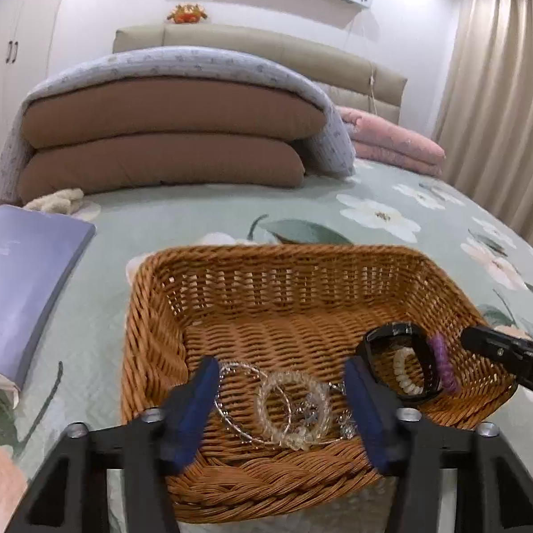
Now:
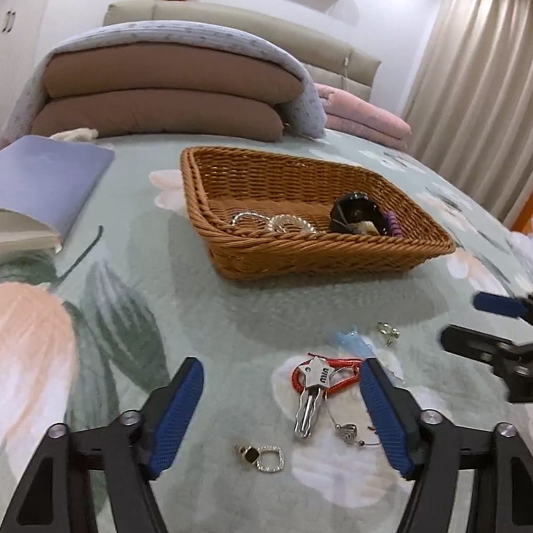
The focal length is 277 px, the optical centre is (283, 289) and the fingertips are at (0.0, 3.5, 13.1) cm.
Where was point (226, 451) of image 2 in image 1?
out of view
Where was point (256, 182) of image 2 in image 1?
[255, 291]
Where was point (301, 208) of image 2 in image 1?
[317, 328]
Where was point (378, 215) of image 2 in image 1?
[423, 346]
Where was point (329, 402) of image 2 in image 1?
out of view
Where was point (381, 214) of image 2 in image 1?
[426, 345]
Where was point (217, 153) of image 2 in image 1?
[194, 258]
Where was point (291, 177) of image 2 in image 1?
[305, 279]
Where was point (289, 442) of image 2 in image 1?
out of view
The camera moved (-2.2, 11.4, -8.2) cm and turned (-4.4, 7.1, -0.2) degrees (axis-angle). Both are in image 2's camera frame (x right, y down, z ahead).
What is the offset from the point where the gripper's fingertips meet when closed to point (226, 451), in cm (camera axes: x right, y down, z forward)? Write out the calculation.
Match in image 1: out of view, so can't triangulate
Depth by eye ~ 12.9 cm
Right of the camera ~ -3.1 cm
Down from the camera ~ 8.8 cm
Offset = (right, down, depth) - fingertips = (-3.1, 8.8, 12.9) - (0.0, 3.5, 13.1) = (-3.1, 5.3, -0.2) cm
Would the fingertips close on that exact spot? no
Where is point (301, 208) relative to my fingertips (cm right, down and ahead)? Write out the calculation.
Match in image 1: (317, 328)
Lens distortion: small
Corrected for the turn = (317, 328) rotated by (4.4, -7.1, 0.2) degrees = (282, 306)
Disparity in y = 306 - 208 = 98 px
Pixels from centre = 306 - 289 = 17 px
Depth = (focal length * move down - pixels from centre * move ahead) / disparity = (277 * 11.4 - 17 * (-8.2)) / 98 = (3157.8 - (-139.4)) / 98 = 3297.2 / 98 = 33.6 cm
Right of the camera ~ 2.2 cm
Down from the camera ~ -10.2 cm
Offset = (right, down, depth) - fingertips = (2.2, -10.2, 33.6) - (0.0, 3.5, 13.1) = (2.2, -13.7, 20.5) cm
Would the fingertips close on that exact spot? no
